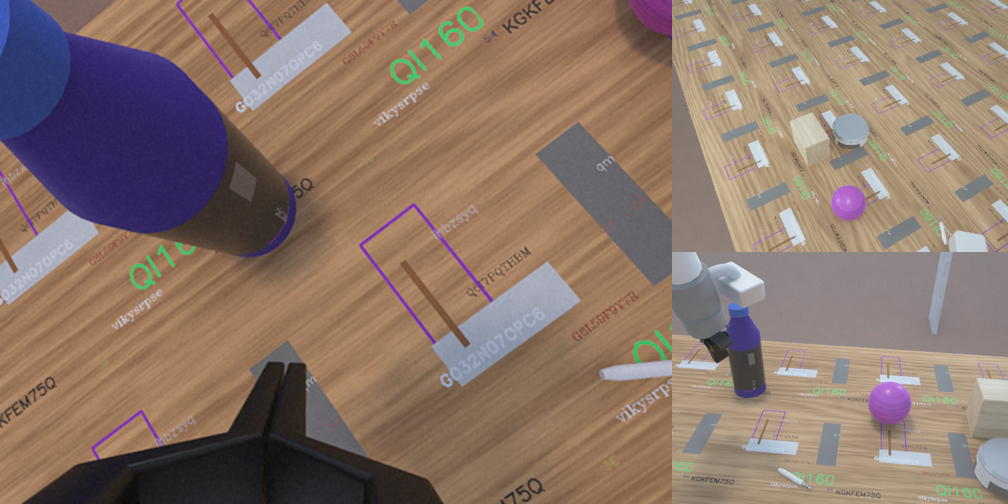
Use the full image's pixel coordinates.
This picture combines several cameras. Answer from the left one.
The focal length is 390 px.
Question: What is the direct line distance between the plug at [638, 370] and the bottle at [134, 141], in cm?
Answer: 22.5 cm.

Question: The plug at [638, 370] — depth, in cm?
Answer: 18.3 cm.

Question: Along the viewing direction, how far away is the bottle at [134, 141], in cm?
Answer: 9.7 cm.

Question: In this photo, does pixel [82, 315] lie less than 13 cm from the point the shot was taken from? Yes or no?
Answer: No.

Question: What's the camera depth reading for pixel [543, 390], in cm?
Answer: 19.4 cm.

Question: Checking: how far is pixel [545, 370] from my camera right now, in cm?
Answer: 19.4 cm.

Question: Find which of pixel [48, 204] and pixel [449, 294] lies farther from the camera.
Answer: Pixel [48, 204].

